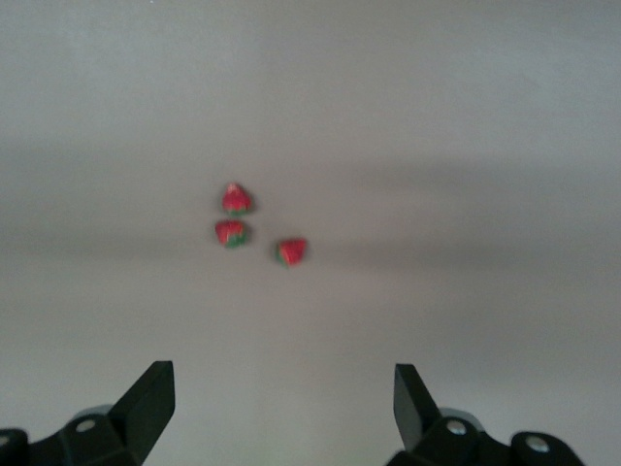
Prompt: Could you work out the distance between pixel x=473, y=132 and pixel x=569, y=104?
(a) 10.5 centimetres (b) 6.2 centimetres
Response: a

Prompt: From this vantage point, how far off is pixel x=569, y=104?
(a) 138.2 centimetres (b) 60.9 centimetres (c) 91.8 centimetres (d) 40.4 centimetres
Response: d

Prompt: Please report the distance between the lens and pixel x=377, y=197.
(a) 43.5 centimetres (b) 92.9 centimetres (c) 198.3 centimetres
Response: a

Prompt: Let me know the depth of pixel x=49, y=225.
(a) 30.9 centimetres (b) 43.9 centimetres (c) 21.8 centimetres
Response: b

